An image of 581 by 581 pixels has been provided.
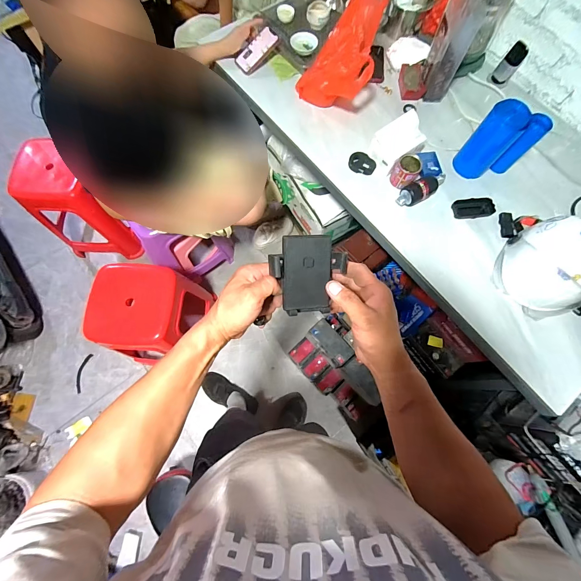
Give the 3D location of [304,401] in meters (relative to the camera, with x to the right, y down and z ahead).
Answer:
(0.064, 0.515, 1.347)

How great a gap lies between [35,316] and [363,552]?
5.639ft

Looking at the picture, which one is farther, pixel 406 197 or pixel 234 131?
pixel 234 131

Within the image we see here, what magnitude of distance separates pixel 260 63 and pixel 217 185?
1.478 feet

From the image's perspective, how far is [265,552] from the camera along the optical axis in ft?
0.78

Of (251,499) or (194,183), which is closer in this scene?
(251,499)

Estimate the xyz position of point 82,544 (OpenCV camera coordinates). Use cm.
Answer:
(-17.6, 21.5, 24.6)

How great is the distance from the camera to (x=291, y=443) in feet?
1.33

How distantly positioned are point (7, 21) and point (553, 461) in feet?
7.54

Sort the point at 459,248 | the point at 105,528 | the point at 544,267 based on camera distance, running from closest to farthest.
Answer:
the point at 105,528, the point at 544,267, the point at 459,248

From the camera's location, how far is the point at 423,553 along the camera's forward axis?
0.27m

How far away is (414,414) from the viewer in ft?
1.16

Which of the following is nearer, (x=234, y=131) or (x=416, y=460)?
(x=416, y=460)

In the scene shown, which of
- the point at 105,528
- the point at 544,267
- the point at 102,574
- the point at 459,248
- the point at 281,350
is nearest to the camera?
the point at 102,574

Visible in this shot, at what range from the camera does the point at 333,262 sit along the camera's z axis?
401 mm

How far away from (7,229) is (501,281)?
2.22 metres

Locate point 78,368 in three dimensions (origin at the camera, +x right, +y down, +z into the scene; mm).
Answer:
(-1016, 372, 1392)

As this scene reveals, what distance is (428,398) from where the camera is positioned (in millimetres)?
352

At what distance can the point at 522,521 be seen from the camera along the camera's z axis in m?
0.31

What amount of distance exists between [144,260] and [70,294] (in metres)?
0.38

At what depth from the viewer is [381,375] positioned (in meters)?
0.37

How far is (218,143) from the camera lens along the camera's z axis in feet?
3.67

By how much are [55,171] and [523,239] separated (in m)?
1.61
